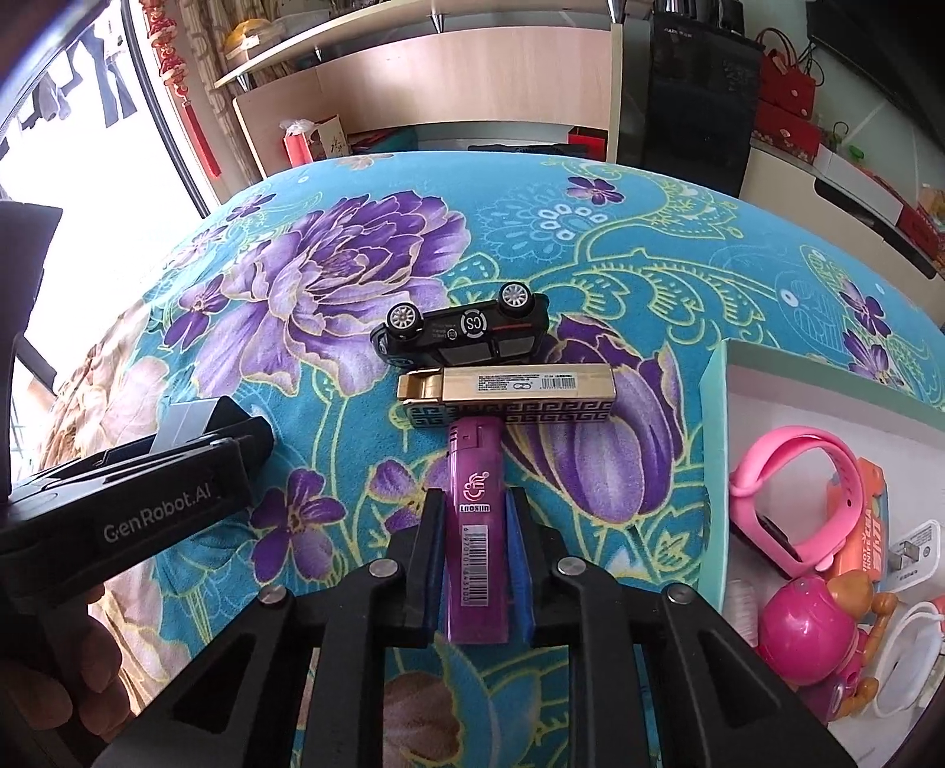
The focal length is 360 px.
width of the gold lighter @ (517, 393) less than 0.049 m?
Yes.

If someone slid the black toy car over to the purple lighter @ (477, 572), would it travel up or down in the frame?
down

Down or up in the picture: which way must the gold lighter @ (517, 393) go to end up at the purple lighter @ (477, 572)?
down

